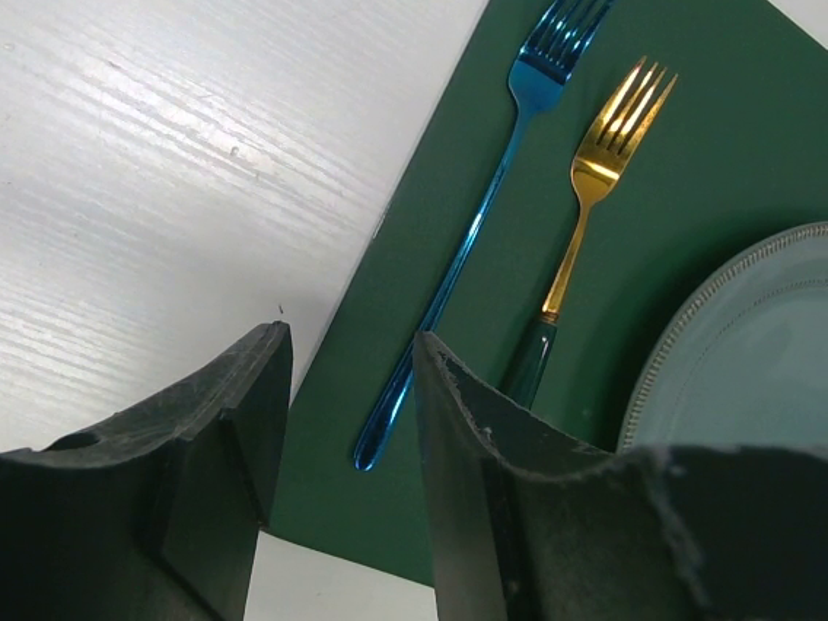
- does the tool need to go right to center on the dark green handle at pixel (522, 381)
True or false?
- True.
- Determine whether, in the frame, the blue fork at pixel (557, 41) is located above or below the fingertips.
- The blue fork at pixel (557, 41) appears above the fingertips in the frame.
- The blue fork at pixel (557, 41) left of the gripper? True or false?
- False.
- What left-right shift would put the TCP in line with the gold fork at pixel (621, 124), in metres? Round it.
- 0.11 metres to the right or so.
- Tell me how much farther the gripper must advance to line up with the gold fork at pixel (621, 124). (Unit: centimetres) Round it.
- Around 12 centimetres to go.
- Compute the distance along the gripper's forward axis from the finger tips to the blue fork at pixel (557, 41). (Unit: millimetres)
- 132 millimetres forward.
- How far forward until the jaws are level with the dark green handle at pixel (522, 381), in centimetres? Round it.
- 3 centimetres from the fingertips.
